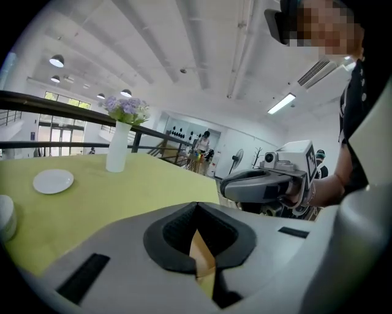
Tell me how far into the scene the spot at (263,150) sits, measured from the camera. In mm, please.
Around 3229 mm
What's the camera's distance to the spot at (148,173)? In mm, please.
Around 484 mm
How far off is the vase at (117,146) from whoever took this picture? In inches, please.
Around 13.5 in
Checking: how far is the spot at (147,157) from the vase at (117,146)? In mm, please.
Around 458 mm
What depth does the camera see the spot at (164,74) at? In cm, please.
Around 313.3 cm
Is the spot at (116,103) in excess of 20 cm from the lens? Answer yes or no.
Yes
